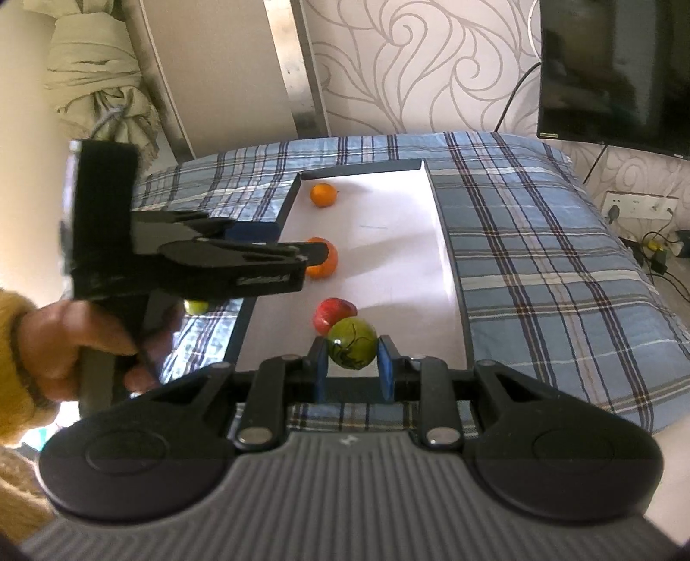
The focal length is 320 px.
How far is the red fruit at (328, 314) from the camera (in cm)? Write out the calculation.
Actual size ≈ 3.4 cm
Edges: (313, 325), (349, 301)
Apparent size = √((349 − 313)² + (325 − 301)²) = 43 px
Distance from the camera = focal length × actual size ÷ apparent size = 320 × 3.4 ÷ 43 = 25.3 cm
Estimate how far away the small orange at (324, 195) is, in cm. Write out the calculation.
Actual size ≈ 3.5 cm
Edges: (311, 189), (334, 201)
Apparent size = √((334 − 311)² + (201 − 189)²) = 26 px
Distance from the camera = focal length × actual size ÷ apparent size = 320 × 3.5 ÷ 26 = 43.1 cm
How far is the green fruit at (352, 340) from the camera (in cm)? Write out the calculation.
Actual size ≈ 2.4 cm
Edges: (352, 317), (352, 369)
Apparent size = 369 − 317 = 52 px
Distance from the camera = focal length × actual size ÷ apparent size = 320 × 2.4 ÷ 52 = 14.8 cm
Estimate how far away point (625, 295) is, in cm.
23.0
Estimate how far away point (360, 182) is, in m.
0.43
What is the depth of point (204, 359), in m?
0.27
